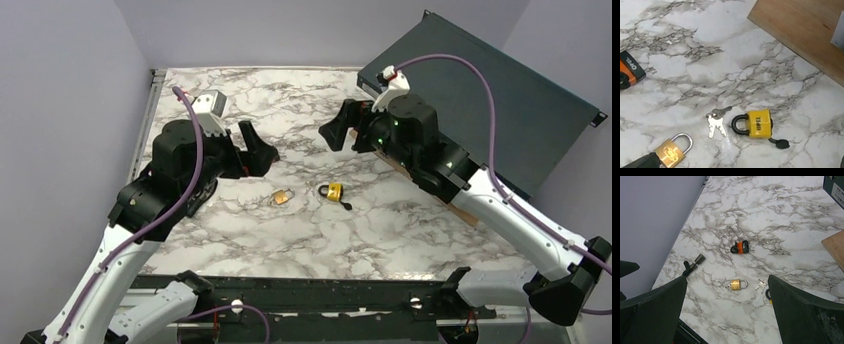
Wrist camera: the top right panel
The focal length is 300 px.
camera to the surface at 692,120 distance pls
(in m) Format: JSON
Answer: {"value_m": 0.47}
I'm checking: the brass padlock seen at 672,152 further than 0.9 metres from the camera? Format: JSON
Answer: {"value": false}
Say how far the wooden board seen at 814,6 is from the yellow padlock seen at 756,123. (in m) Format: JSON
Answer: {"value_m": 0.31}
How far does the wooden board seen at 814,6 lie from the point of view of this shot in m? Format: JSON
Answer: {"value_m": 0.65}
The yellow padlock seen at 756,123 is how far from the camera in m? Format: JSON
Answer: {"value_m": 0.48}
